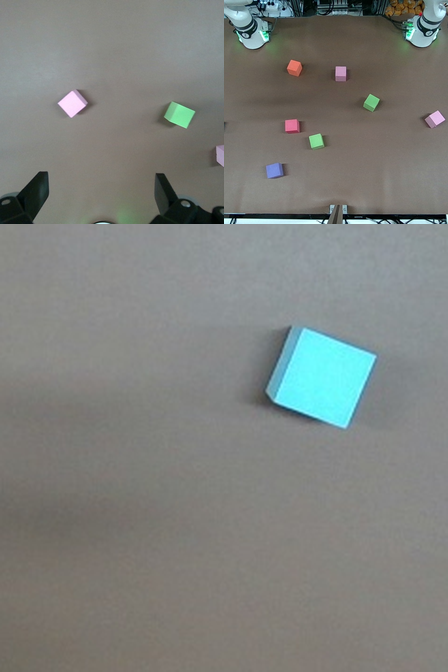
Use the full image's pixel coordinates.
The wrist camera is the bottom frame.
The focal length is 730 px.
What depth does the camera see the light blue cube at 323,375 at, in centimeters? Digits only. 53.8
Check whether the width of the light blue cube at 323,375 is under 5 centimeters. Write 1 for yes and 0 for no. 0
